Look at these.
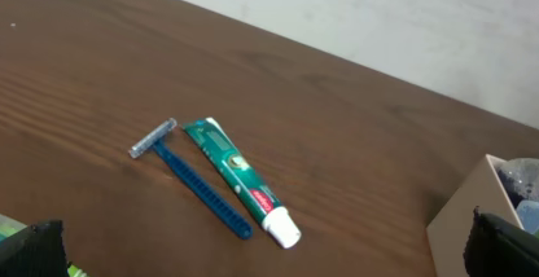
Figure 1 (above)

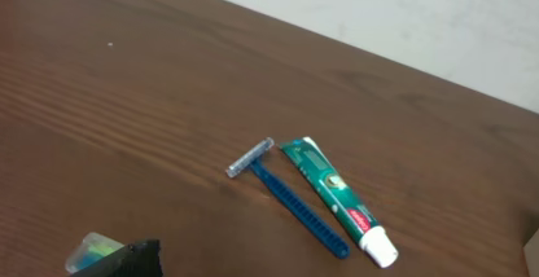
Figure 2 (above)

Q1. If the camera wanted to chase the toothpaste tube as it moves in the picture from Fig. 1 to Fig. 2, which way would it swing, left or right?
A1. right

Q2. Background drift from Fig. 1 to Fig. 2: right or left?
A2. right

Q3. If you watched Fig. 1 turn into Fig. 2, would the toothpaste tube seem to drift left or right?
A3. right

